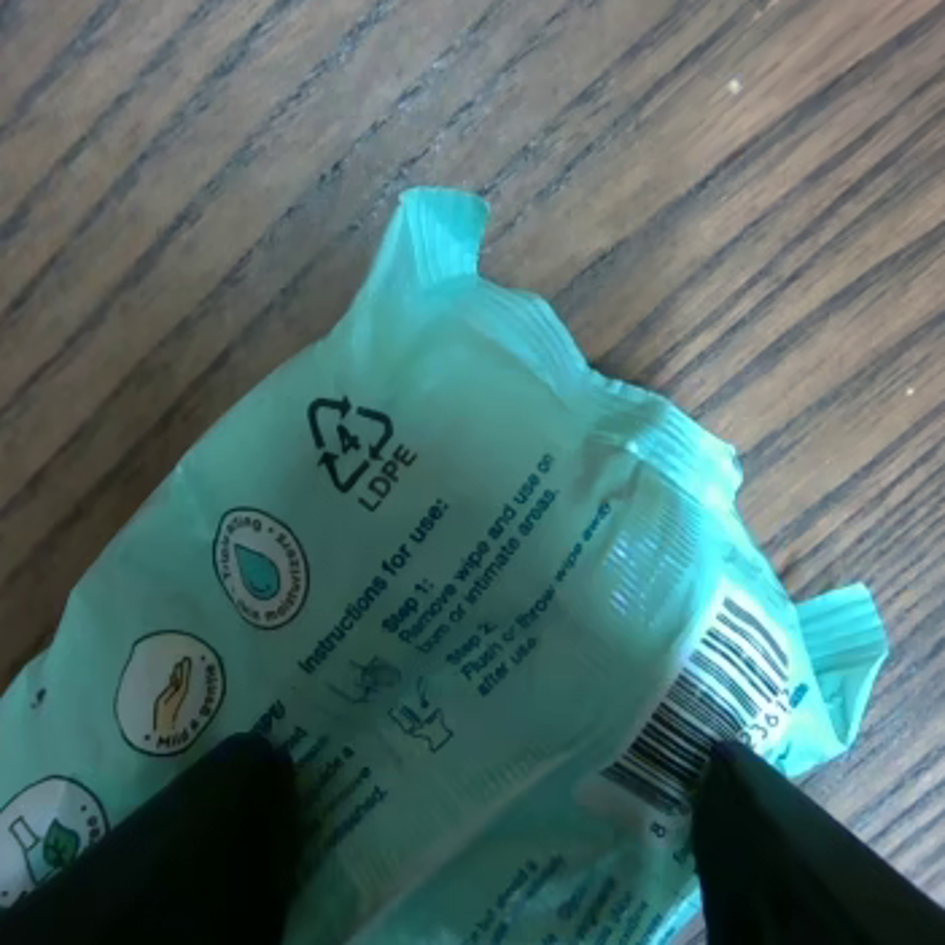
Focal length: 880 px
**Question:** the pale green packet less than 0.044 m from the end effector fingertips
[A] Yes
[B] No
**Answer:** A

